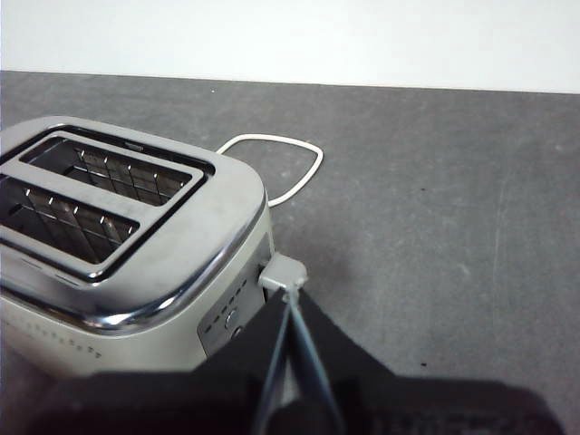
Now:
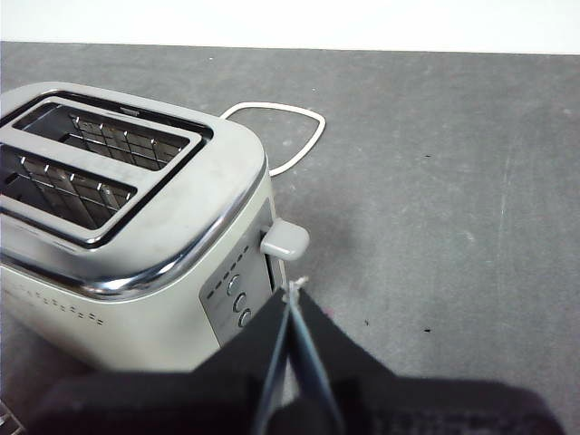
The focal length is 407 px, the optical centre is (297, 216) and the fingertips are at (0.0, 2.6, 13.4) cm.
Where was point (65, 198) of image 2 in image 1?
[67, 229]
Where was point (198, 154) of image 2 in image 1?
[200, 190]
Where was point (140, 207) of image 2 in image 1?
[141, 242]
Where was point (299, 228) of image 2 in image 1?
[296, 262]
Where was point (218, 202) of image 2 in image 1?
[219, 238]
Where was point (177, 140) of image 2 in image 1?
[179, 175]
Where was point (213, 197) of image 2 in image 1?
[213, 233]
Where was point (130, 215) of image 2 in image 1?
[132, 250]
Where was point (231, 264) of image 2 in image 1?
[230, 298]
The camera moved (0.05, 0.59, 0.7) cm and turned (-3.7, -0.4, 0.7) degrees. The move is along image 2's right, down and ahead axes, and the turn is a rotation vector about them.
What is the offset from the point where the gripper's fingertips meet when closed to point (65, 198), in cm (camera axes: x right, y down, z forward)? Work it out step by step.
Same point in image 1: (67, 229)
Lens distortion: small
Without the rotation = (67, 229) rotated by (3.7, 0.4, -0.7) degrees = (71, 205)
Disparity in y = 205 - 198 = 7 px, too small to triangulate
Depth by eye ≈ 30.9 cm
Right of the camera ≈ -17.4 cm
Down from the camera ≈ -1.3 cm
From the fingertips = (right, down, depth) - fingertips = (-17.4, -1.3, 30.9) - (0.0, 2.6, 13.4) = (-17.4, -3.9, 17.5) cm
Between the fingers? no
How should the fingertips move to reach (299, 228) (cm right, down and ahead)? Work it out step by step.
Same point in image 1: (296, 262)
Lens distortion: small
Without the rotation = (296, 262) rotated by (3.7, 0.4, -0.7) degrees = (299, 236)
Disparity in y = 236 - 228 = 8 px, too small to triangulate
Depth by eye ≈ 28.5 cm
Right of the camera = (x - centre x) · depth / focal length = (299 - 297) · 28.5 / 407 = 0.1 cm
Down from the camera = (y - centre y) · depth / focal length = (228 - 216) · 28.5 / 407 = 0.8 cm
From the fingertips = (right, down, depth) - fingertips = (0.1, 0.8, 28.5) - (0.0, 2.6, 13.4) = (0.1, -1.8, 15.1) cm
Between the fingers? no
